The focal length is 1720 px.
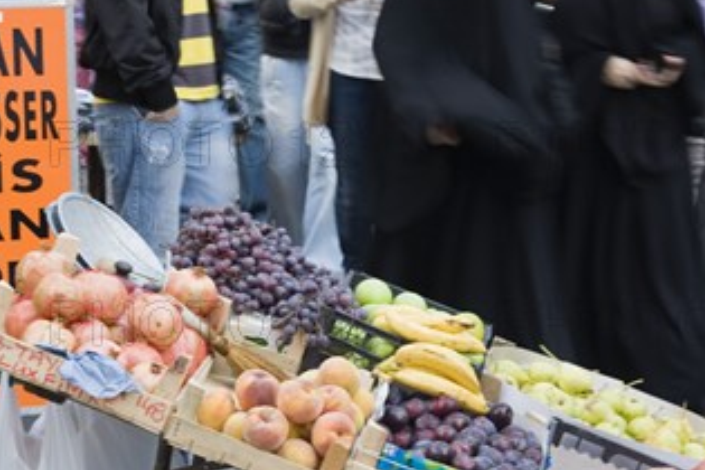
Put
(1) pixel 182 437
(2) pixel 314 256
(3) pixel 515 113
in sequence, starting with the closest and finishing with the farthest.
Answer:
(1) pixel 182 437 < (3) pixel 515 113 < (2) pixel 314 256

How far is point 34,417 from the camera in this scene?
5.81 m

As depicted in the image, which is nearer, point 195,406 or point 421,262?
point 195,406

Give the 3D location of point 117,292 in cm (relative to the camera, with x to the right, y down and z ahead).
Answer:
(-56, 14, 408)

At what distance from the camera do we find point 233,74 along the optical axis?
7659 mm

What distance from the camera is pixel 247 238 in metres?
4.49

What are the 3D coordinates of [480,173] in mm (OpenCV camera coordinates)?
(375, -182, 5092)

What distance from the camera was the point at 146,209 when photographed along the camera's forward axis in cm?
629

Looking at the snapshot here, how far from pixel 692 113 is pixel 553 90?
503 millimetres

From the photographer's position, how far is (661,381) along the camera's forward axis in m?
5.48

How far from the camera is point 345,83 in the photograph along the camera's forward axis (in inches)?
257

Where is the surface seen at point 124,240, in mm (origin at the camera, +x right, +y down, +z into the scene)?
(-622, 15, 4668)

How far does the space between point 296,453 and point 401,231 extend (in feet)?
4.93

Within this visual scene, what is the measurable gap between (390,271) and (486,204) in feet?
1.31

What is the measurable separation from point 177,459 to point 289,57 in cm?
272

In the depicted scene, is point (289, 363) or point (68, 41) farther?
point (68, 41)

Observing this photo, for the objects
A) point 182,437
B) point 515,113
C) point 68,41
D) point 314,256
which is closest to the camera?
point 182,437

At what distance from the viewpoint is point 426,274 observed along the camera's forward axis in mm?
5286

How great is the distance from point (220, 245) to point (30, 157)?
1576mm

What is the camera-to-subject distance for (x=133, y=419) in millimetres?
3807

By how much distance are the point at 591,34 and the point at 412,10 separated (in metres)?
0.73

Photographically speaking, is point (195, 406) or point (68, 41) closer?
point (195, 406)

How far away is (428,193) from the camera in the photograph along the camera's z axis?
5035mm
